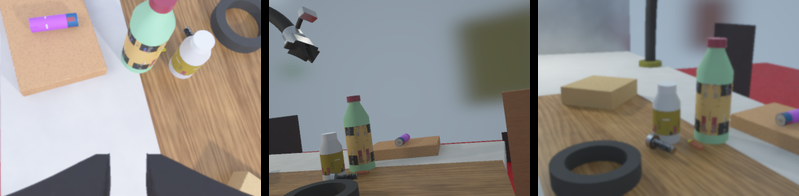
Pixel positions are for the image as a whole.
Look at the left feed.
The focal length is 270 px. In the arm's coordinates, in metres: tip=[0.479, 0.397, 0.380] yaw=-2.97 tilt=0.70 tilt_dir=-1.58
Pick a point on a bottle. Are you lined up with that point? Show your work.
Bottle: at (149, 29)
Where the gripper would land if lowered straight down: (99, 173)
Gap right in the picture ≈ 0.051 m
Gap up in the picture ≈ 0.164 m
Picture right, in the arm's axes = (cos(yaw), sin(yaw)) = (cos(-2.97), sin(-2.97)) = (-0.985, -0.171)
Picture up, in the arm's axes = (-sin(yaw), cos(yaw)) = (0.171, -0.985)
Move = gap right * picture right + gap up * picture up = 0.051 * (-0.985, -0.171) + 0.164 * (0.171, -0.985) = (-0.022, -0.170) m
Goal = tip + move = (0.479, 0.397) + (-0.022, -0.170) = (0.457, 0.227) m
Length of the move = sqrt((-0.022)^2 + (-0.170)^2) = 0.171 m
Lined up (within 0.02 m)? 0.171 >= 0.02, so no
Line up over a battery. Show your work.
Battery: at (53, 22)
Where the gripper would land if lowered straight down: (99, 173)
Gap right in the picture ≈ -0.074 m
Gap up in the picture ≈ 0.212 m
Picture right, in the arm's axes = (cos(yaw), sin(yaw)) = (cos(-2.97), sin(-2.97)) = (-0.985, -0.171)
Picture up, in the arm's axes = (-sin(yaw), cos(yaw)) = (0.171, -0.985)
Move = gap right * picture right + gap up * picture up = -0.074 * (-0.985, -0.171) + 0.212 * (0.171, -0.985) = (0.109, -0.196) m
Goal = tip + move = (0.479, 0.397) + (0.109, -0.196) = (0.588, 0.201) m
Length of the move = sqrt(0.109^2 + (-0.196)^2) = 0.224 m
Lined up already (within 0.02 m)? 0.224 >= 0.02, so no
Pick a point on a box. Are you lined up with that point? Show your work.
Box: at (53, 47)
Where the gripper would land if lowered straight down: (99, 173)
Gap right in the picture ≈ -0.075 m
Gap up in the picture ≈ 0.181 m
Picture right, in the arm's axes = (cos(yaw), sin(yaw)) = (cos(-2.97), sin(-2.97)) = (-0.985, -0.171)
Picture up, in the arm's axes = (-sin(yaw), cos(yaw)) = (0.171, -0.985)
Move = gap right * picture right + gap up * picture up = -0.075 * (-0.985, -0.171) + 0.181 * (0.171, -0.985) = (0.105, -0.165) m
Goal = tip + move = (0.479, 0.397) + (0.105, -0.165) = (0.584, 0.232) m
Length of the move = sqrt(0.105^2 + (-0.165)^2) = 0.196 m
Lined up (within 0.02 m)? 0.196 >= 0.02, so no
